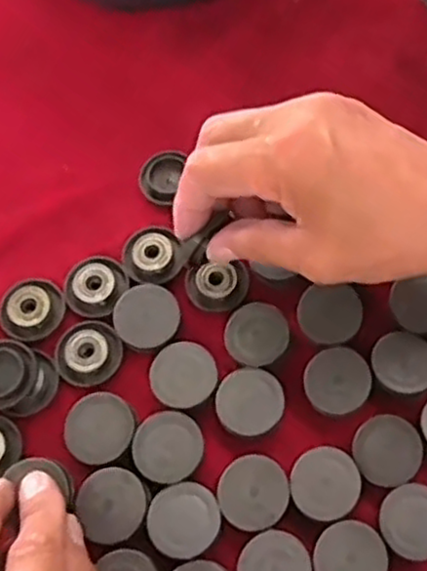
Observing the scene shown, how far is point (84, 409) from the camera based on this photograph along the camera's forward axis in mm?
349

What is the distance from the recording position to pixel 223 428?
34.6 cm

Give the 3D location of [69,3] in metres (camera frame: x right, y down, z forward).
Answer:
(-0.088, -0.176, 0.446)

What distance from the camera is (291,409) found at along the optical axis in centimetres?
34.6

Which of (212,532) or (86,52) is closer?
(212,532)

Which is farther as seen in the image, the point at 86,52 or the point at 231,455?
the point at 86,52

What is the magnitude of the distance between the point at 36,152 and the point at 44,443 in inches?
6.62

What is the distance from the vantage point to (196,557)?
0.33 metres

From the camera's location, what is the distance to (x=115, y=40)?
435 millimetres

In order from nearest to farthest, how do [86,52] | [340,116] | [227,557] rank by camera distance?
[340,116] → [227,557] → [86,52]

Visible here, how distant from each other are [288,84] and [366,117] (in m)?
0.14

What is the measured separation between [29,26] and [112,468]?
0.907 ft

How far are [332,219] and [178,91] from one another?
0.18 m

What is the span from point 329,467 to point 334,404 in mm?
30

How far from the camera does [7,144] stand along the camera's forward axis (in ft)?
1.42

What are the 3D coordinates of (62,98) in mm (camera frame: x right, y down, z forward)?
(-88, -113, 432)

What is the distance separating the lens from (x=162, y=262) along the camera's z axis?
0.39m

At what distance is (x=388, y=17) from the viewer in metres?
0.44

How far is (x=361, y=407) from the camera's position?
0.34 meters

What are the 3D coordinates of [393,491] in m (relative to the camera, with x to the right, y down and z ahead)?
(0.085, 0.097, 0.326)

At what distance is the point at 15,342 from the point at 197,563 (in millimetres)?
141

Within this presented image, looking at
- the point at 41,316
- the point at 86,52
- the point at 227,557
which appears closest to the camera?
the point at 227,557

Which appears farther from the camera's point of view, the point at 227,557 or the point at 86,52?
the point at 86,52
